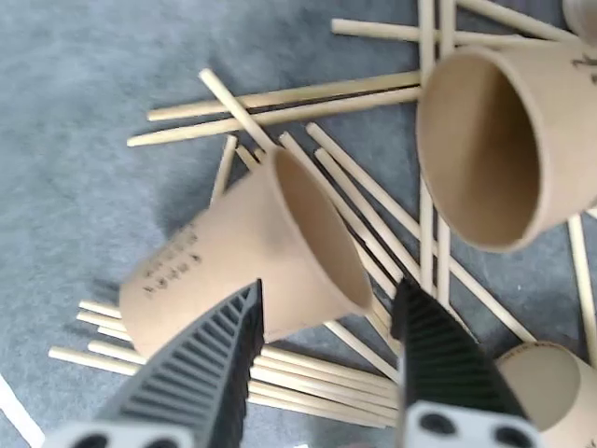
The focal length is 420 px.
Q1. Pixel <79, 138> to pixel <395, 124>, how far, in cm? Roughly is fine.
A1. The direct distance between pixel <79, 138> and pixel <395, 124> works out to 15 cm.

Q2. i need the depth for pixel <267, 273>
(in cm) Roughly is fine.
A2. The distance from the camera to pixel <267, 273> is 15 cm.

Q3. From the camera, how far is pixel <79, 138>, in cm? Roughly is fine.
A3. The picture puts pixel <79, 138> at a depth of 20 cm.

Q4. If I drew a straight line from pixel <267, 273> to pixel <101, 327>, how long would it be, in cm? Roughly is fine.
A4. Between pixel <267, 273> and pixel <101, 327>, the distance is 14 cm.

